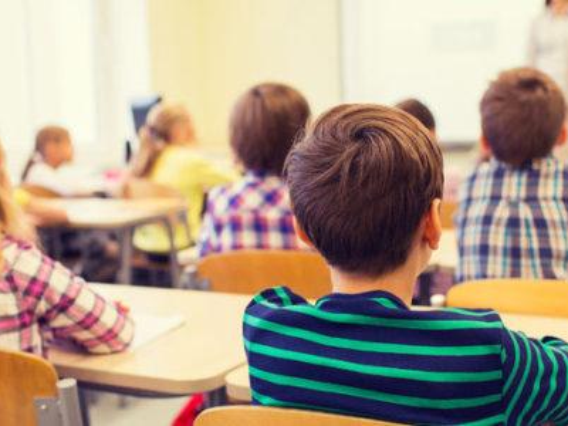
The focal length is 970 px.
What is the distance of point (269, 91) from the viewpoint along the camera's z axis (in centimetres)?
285

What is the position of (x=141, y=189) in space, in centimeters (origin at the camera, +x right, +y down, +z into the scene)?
(-69, -11, 468)

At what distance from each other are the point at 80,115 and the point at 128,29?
706mm

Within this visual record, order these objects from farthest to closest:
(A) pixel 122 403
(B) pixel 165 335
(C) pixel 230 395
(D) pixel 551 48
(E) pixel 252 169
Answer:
(D) pixel 551 48 → (A) pixel 122 403 → (E) pixel 252 169 → (B) pixel 165 335 → (C) pixel 230 395

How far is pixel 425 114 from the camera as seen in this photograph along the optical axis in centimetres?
263

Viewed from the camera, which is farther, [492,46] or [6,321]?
[492,46]

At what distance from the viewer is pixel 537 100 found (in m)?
2.44

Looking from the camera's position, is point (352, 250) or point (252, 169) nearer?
point (352, 250)

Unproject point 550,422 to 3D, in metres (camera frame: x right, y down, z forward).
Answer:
(0.35, 0.28, 1.29)

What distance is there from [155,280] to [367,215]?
3657mm

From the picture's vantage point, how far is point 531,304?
193 centimetres

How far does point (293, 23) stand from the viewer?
7.00 m

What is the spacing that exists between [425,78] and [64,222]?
3417 millimetres

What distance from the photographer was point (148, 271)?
4.74 meters

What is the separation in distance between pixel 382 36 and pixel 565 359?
226 inches

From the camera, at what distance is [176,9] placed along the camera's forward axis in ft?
22.9

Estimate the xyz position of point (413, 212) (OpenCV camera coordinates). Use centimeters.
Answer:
(16, 0, 119)

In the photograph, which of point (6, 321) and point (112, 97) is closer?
point (6, 321)

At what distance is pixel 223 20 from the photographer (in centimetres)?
723

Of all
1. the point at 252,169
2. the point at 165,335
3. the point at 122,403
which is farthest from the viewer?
the point at 122,403

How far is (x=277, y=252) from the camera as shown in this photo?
2.33 meters

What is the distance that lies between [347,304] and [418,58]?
18.8ft

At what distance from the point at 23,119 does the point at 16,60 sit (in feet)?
1.19
